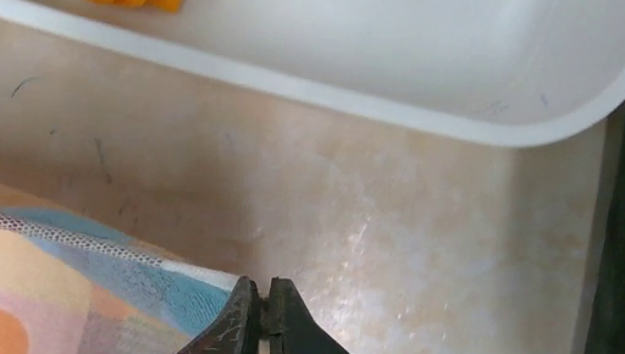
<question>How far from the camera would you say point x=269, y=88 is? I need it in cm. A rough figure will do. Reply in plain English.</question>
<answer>Along the camera's viewing axis, point x=269, y=88 is 20 cm out.</answer>
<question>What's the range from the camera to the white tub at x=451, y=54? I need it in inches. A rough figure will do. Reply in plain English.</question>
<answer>The white tub at x=451, y=54 is at a depth of 11 in.</answer>
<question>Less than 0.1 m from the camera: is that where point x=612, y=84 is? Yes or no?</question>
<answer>no</answer>
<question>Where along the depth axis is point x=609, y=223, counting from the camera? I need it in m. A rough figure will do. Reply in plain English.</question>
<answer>In camera coordinates, point x=609, y=223 has a depth of 0.28 m.</answer>
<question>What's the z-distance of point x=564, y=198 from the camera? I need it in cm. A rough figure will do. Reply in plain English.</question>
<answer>The camera is separated from point x=564, y=198 by 29 cm.</answer>
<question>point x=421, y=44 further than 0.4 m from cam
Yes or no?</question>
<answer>no</answer>
